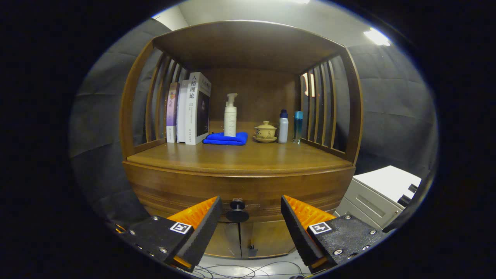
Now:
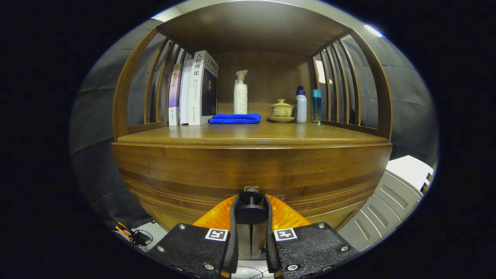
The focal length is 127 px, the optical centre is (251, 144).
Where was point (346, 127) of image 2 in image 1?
[321, 148]
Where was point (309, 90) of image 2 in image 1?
[292, 110]
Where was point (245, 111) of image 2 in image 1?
[233, 132]
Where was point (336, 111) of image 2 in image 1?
[314, 131]
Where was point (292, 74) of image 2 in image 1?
[279, 92]
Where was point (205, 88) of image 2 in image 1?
[199, 110]
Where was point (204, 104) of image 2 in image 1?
[198, 125]
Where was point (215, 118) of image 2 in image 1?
[208, 138]
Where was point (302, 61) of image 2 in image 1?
[290, 80]
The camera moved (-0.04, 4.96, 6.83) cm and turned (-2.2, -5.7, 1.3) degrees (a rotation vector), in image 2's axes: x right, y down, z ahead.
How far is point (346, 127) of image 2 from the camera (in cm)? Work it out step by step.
In image 1: (321, 148)
Lens distortion: too large to triangulate
Estimated depth ≈ 27.8 cm
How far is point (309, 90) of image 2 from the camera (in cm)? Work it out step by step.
In image 1: (292, 110)
Lens distortion: too large to triangulate
Estimated depth ≈ 44.4 cm
